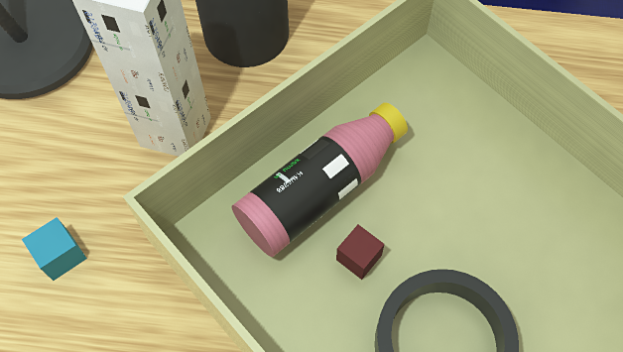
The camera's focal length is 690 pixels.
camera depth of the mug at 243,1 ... 51.8 cm
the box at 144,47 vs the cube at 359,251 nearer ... the box
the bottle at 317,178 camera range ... 49.0 cm
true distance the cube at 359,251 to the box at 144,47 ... 20.0 cm
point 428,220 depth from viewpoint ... 52.4 cm
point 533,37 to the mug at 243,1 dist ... 26.5 cm
